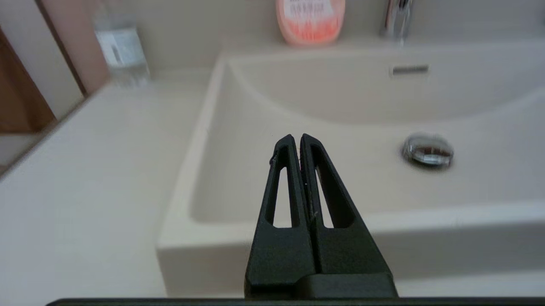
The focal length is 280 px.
between pixel (246,244) and pixel (526,61) which is further from camera Pixel (526,61).
Is pixel (237,69) less than 20 centimeters from the camera? Answer yes or no. No.
Could you check if pixel (188,85) is closer to the camera than 30 centimeters? Answer yes or no. No.
How much greater is the camera distance to pixel (466,28) than to pixel (92,246)? [cm] 25.5 centimeters.
